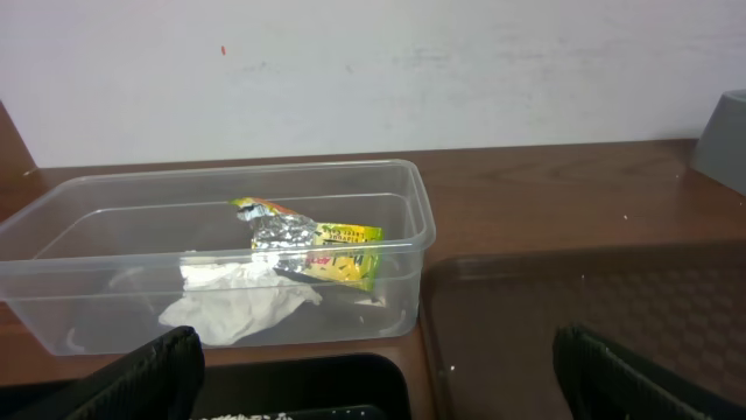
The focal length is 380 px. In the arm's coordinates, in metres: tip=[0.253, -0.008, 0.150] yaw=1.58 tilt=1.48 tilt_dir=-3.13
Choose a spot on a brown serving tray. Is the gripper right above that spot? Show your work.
Brown serving tray: pixel (656, 295)
Where the gripper would land: below the picture
Offset right in the picture ~ 0.241 m
Offset up in the picture ~ 0.177 m
Picture right, in the arm's axes = (cos(yaw), sin(yaw)) = (cos(1.58), sin(1.58)) = (-0.009, 1.000)
Picture up, in the arm's axes = (-sin(yaw), cos(yaw)) = (-1.000, -0.009)
Move = offset right * picture right + offset up * picture up = 0.241 * (-0.009, 1.000) + 0.177 * (-1.000, -0.009) = (-0.179, 0.239) m
Target = tip + move = (0.253, -0.008) + (-0.179, 0.239) = (0.074, 0.231) m
Distance to move = sqrt((-0.179)**2 + 0.239**2) = 0.299 m
Lined up (within 0.02 m)? 0.299 >= 0.02, so no
